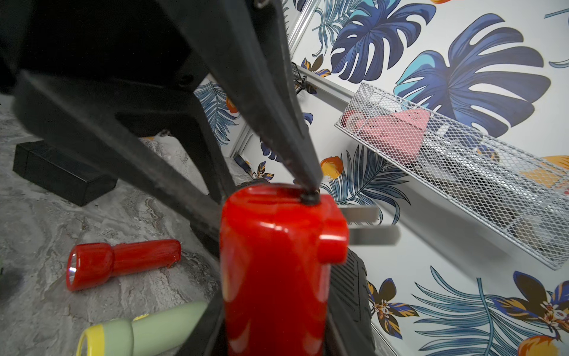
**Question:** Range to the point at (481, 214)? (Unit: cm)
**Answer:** 31.4 cm

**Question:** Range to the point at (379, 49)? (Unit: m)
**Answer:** 0.557 m

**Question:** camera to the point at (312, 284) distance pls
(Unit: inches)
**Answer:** 2.6 in

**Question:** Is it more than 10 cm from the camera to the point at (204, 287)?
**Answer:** Yes

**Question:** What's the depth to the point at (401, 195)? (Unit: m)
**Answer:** 0.501 m

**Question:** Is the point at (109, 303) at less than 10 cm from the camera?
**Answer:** No

